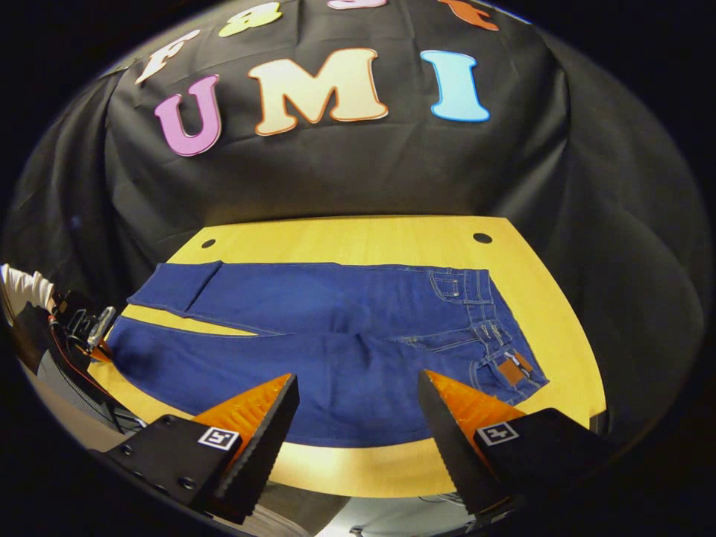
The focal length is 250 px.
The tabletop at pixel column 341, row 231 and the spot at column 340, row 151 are 26 cm apart.
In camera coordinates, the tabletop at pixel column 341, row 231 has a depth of 67 cm.
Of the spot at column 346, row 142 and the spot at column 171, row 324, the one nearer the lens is the spot at column 171, row 324.
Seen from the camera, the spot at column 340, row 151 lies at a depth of 56 cm.
